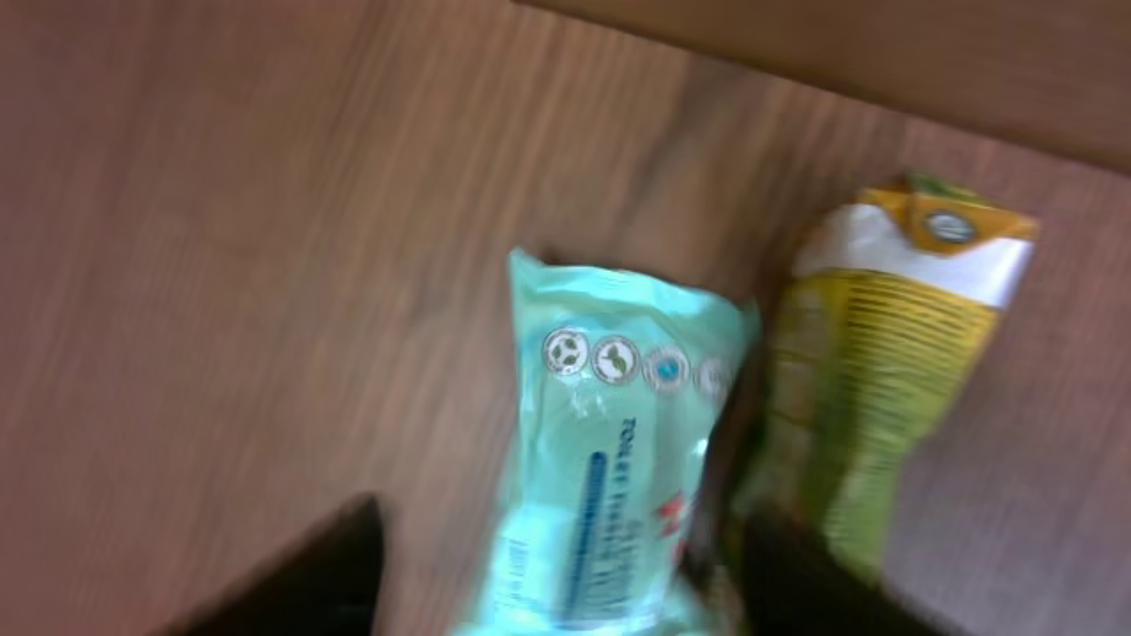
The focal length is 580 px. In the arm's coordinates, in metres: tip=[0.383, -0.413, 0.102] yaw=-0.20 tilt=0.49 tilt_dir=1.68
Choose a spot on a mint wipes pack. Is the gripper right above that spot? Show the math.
Mint wipes pack: pixel (630, 341)
Where the gripper would land: (602, 441)
Offset right in the image ≈ 0.007 m
Offset up in the image ≈ 0.030 m
Image right, in the arm's axes = (cos(yaw), sin(yaw)) = (cos(-0.20), sin(-0.20)) = (0.980, -0.199)
Image up, in the arm's axes = (-sin(yaw), cos(yaw)) = (0.199, 0.980)
Move = offset right · image right + offset up · image up = 0.007 · (0.980, -0.199) + 0.030 · (0.199, 0.980) = (0.013, 0.028) m
Target = tip + move = (0.383, -0.413) + (0.013, 0.028) = (0.396, -0.385) m
Length of the move = √(0.013² + 0.028²) = 0.031 m
Lined up (within 0.02 m)? 0.031 ≥ 0.02, so no
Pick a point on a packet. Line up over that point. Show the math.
Packet: pixel (912, 258)
Where the gripper would land: (602, 441)
Offset right in the image ≈ 0.072 m
Offset up in the image ≈ 0.049 m
Image right, in the arm's axes = (cos(yaw), sin(yaw)) = (cos(-0.20), sin(-0.20)) = (0.980, -0.199)
Image up, in the arm's axes = (-sin(yaw), cos(yaw)) = (0.199, 0.980)
Move = offset right · image right + offset up · image up = 0.072 · (0.980, -0.199) + 0.049 · (0.199, 0.980) = (0.080, 0.034) m
Target = tip + move = (0.383, -0.413) + (0.080, 0.034) = (0.463, -0.379) m
Length of the move = √(0.080² + 0.034²) = 0.087 m
Lined up to begin with (within 0.02 m)? 0.087 ≥ 0.02, so no
